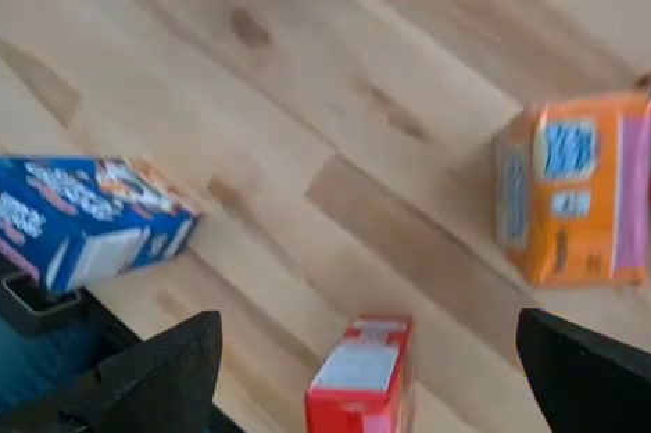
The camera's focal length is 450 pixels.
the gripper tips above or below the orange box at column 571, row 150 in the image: below
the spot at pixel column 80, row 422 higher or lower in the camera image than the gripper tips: lower
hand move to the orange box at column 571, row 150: right 7.7 centimeters / up 3.2 centimeters / forward 7.3 centimeters
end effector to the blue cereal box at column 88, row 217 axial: 14.1 centimeters
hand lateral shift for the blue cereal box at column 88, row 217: left 14.6 centimeters
